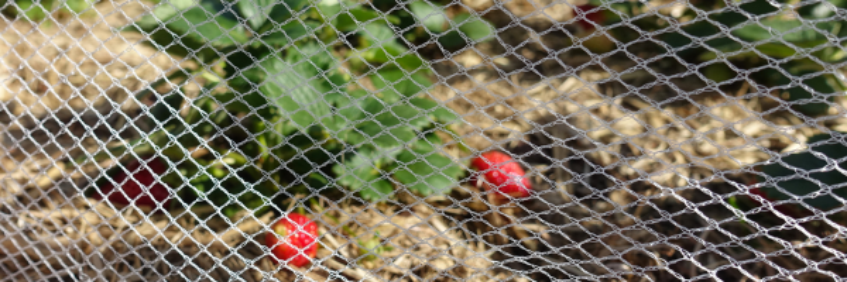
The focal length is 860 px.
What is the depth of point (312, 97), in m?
0.419
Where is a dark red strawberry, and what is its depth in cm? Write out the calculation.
Location: (139, 185)
Opposite edges: (95, 195), (167, 169)
Size in the image = sqrt((167 - 95)^2 + (195 - 169)^2) = 77 px
Real size ≈ 4.3 cm
Distance from the camera = focal length * real size / size in the image = 860 * 4.3 / 77 = 48.0 cm
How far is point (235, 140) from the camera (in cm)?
49.9
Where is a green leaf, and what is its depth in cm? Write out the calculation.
Location: (784, 30)
Opposite edges: (734, 30), (825, 35)
Size in the image = sqrt((825 - 734)^2 + (35 - 30)^2) = 91 px
Real size ≈ 4.8 cm
Distance from the camera = focal length * real size / size in the image = 860 * 4.8 / 91 = 45.4 cm
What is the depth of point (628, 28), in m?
0.538
